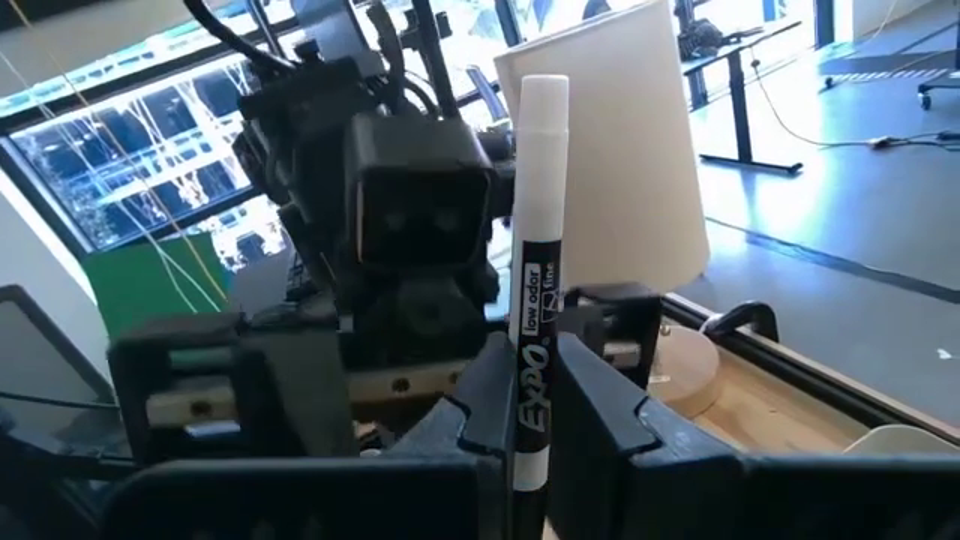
I'd like the distance from the camera to the white marker.
3.5 inches, roughly.

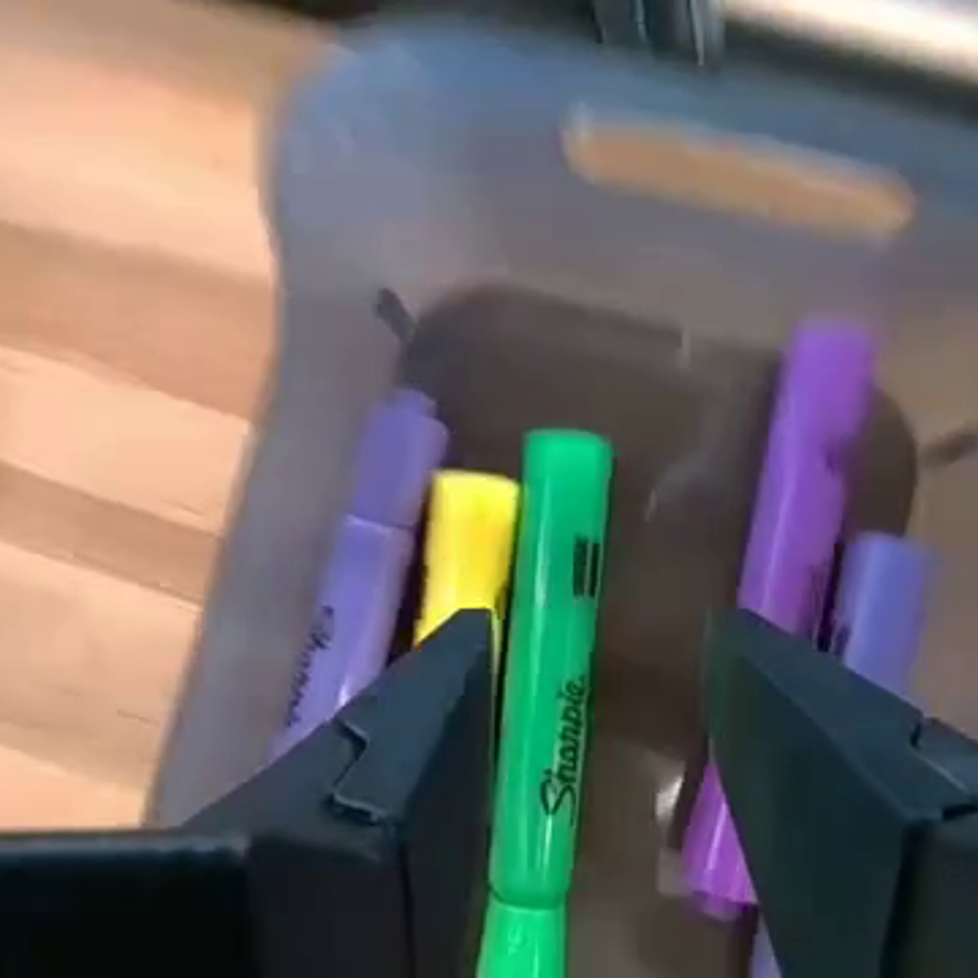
I'd like the distance from the camera to the yellow marker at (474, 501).
7.0 inches, roughly.

